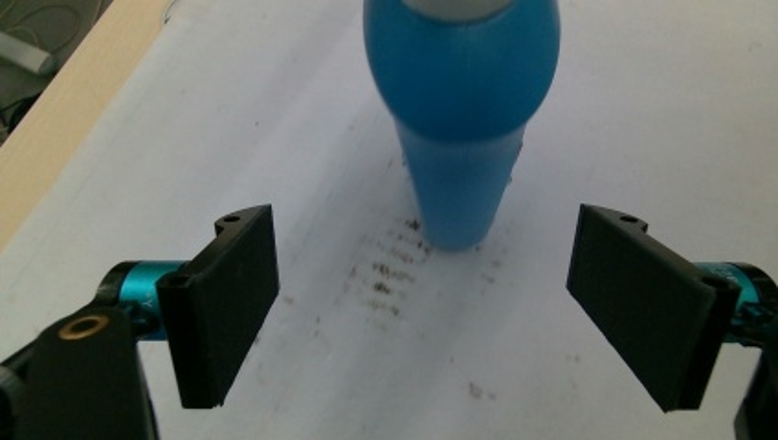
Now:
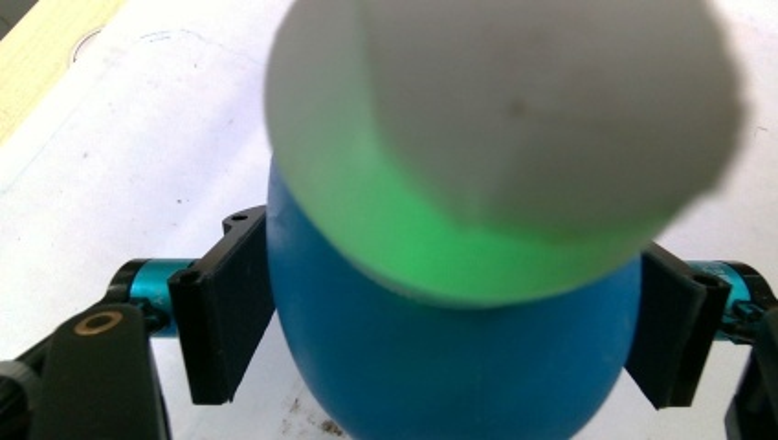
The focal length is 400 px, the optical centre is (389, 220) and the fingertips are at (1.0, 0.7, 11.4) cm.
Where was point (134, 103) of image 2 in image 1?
[218, 49]
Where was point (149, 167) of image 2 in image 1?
[233, 99]
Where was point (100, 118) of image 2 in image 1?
[192, 62]
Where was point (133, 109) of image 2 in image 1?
[217, 53]
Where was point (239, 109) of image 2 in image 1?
[302, 49]
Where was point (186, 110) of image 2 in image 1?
[259, 53]
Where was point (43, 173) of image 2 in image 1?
[152, 107]
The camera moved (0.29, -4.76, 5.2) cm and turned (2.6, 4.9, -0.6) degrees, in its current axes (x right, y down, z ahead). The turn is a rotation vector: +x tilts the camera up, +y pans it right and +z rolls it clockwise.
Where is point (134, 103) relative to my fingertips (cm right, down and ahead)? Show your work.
In image 1: (218, 49)
Lens distortion: small
Corrected for the turn = (218, 49) rotated by (-2.6, -4.9, 0.6) degrees = (181, 62)
Disparity in x = 181 - 134 = 47 px
Pixels from centre = 181 - 389 = -208 px
Depth = (focal length * move right - pixels from centre * move ahead) / disparity = (400 * 0.29 - (-208) * 5.2) / 47 = (116 - (-1081.6)) / 47 = 1197.6 / 47 = 25.5 cm
Right of the camera = (x - centre x) * depth / focal length = (134 - 389) * 25.5 / 400 = -16.3 cm
Down from the camera = (y - centre y) * depth / focal length = (103 - 220) * 25.5 / 400 = -7.5 cm
From the fingertips = (right, down, depth) - fingertips = (-16.3, -7.5, 25.5) - (1.0, 0.7, 11.4) = (-17.3, -8.2, 14.1) cm
Would closing now pinch that exact spot? no
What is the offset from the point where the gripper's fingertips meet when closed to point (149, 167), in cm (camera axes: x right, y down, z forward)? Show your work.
In image 1: (233, 99)
Lens distortion: small
Corrected for the turn = (233, 99) rotated by (-2.6, -4.9, 0.6) degrees = (196, 113)
Disparity in y = 113 - 167 = -54 px
Pixels from centre = 113 - 220 = -107 px
Depth = (focal length * move down - pixels from centre * move ahead) / disparity = (400 * (-4.76) - (-107) * 5.2) / (-54) = (-1904 - (-556.4)) / (-54) = -1347.6 / (-54) = 25.0 cm
Right of the camera = (x - centre x) * depth / focal length = (149 - 389) * 25.0 / 400 = -15.0 cm
Down from the camera = (y - centre y) * depth / focal length = (167 - 220) * 25.0 / 400 = -3.3 cm
From the fingertips = (right, down, depth) - fingertips = (-15.0, -3.3, 25.0) - (1.0, 0.7, 11.4) = (-16.0, -4.0, 13.6) cm
Would closing now pinch that exact spot? no
